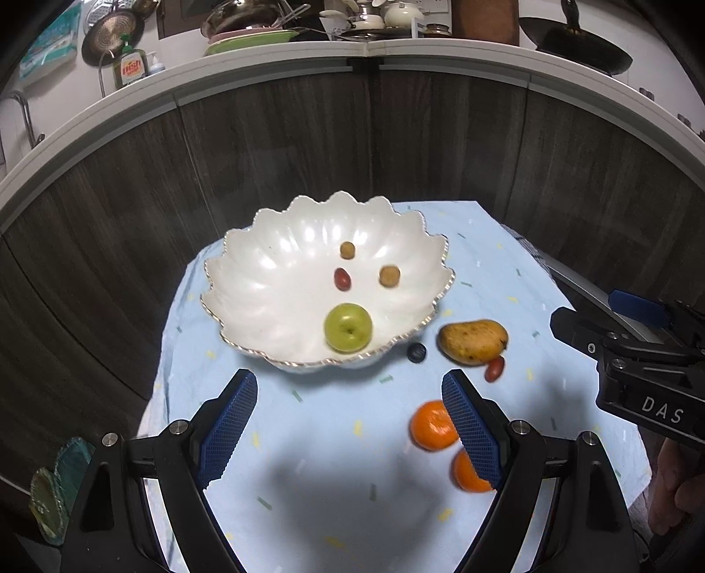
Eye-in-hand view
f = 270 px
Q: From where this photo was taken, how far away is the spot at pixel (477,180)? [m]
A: approximately 0.47 m
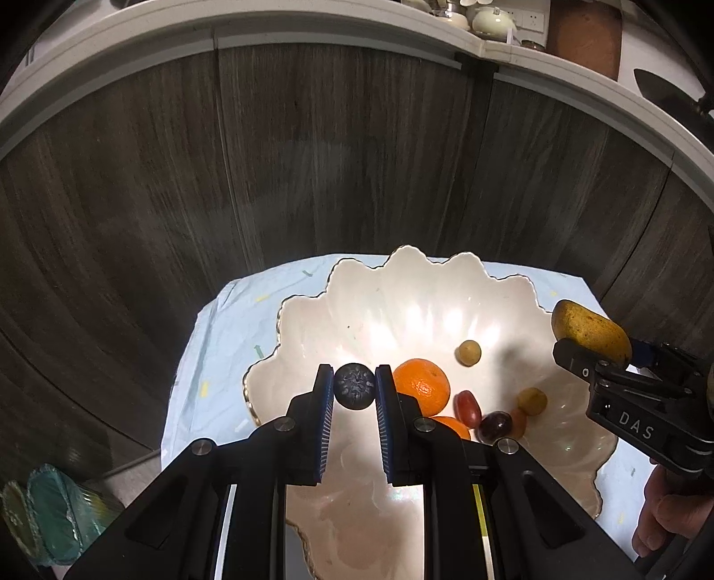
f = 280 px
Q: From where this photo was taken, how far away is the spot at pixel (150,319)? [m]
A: approximately 0.29 m
